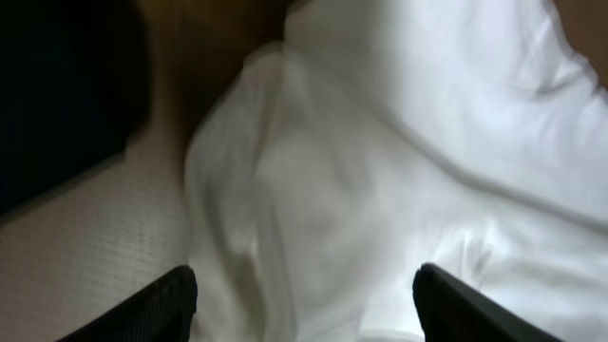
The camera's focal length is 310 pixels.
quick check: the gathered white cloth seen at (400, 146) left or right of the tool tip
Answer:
right
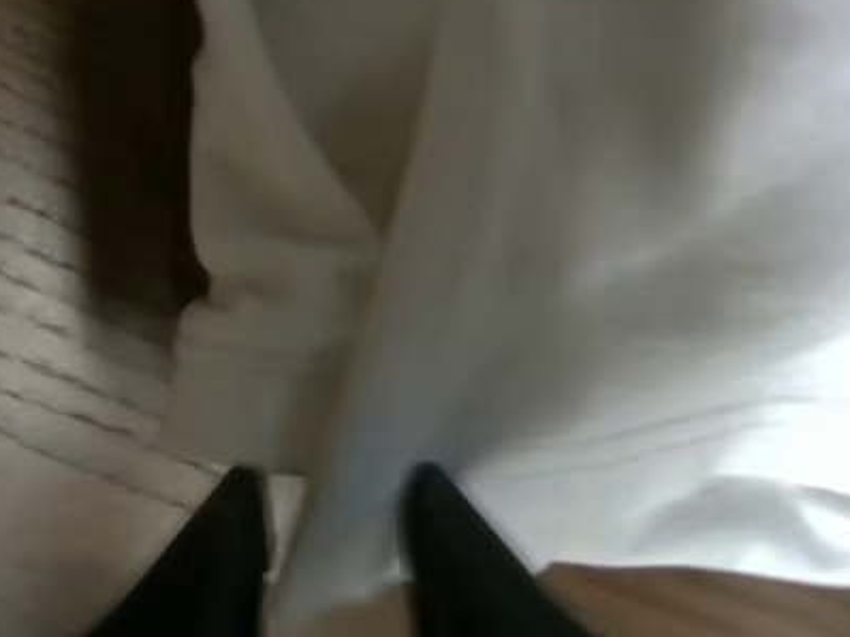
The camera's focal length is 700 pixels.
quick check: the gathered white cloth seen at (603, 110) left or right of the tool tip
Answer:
right
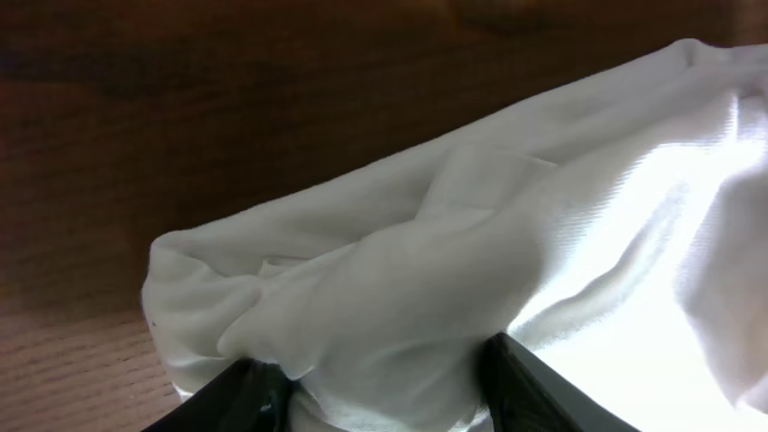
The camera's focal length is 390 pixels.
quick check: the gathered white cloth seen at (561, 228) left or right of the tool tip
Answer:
right
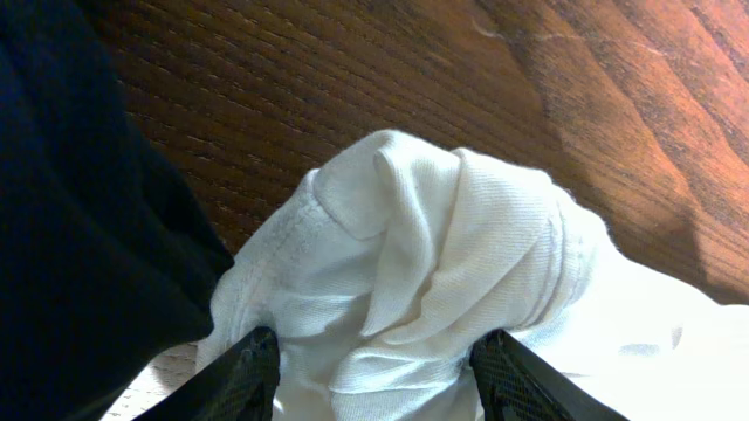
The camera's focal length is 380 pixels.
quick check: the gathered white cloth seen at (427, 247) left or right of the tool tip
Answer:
right
